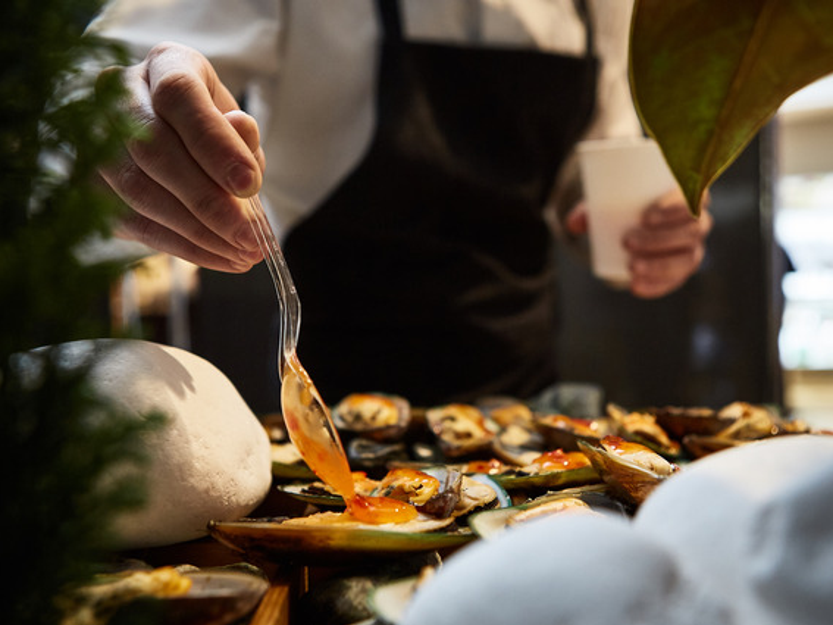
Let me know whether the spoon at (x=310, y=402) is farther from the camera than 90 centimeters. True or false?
false
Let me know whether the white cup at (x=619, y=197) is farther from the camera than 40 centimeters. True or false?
true
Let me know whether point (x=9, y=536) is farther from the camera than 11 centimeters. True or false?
true
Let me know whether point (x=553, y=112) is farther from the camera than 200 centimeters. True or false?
false
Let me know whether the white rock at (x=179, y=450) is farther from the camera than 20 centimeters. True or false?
true
